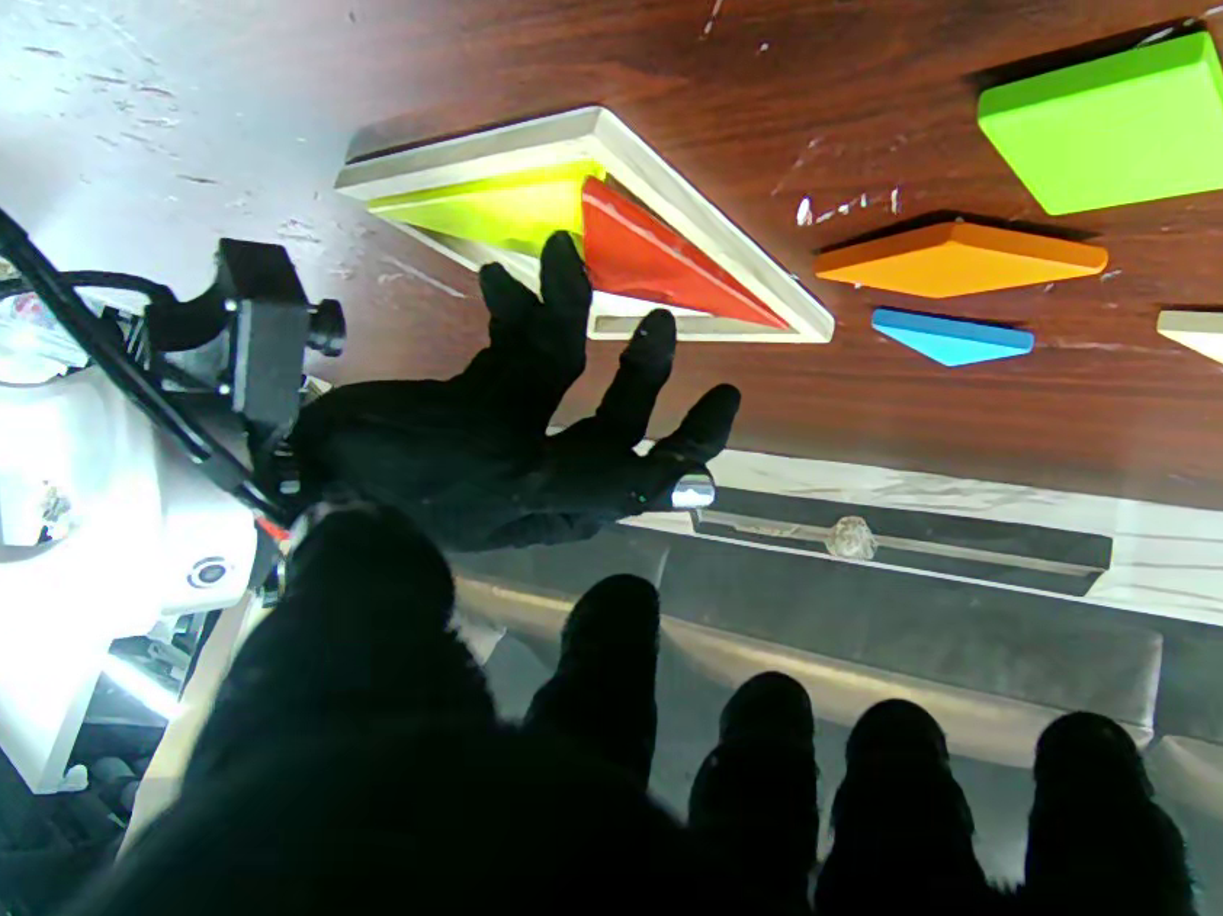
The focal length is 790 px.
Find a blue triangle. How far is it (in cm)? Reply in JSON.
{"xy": [957, 343], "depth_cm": 32.1}
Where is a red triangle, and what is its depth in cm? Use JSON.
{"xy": [647, 266], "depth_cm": 30.0}
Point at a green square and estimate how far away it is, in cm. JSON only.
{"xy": [1111, 132], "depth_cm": 18.0}
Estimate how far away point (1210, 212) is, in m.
0.216
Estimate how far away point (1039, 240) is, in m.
0.238
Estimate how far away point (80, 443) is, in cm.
21.8
